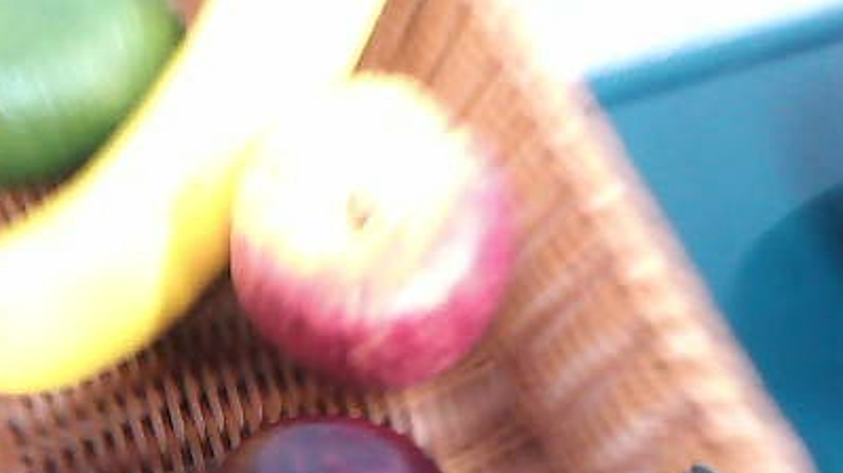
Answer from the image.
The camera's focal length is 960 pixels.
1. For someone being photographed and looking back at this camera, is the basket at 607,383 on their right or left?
Left.
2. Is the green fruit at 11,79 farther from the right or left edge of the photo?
Right.
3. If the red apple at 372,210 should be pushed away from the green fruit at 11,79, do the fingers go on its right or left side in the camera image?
Left.
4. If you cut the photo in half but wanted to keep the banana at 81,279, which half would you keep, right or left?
Left.
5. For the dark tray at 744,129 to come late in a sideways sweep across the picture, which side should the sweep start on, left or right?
Left.
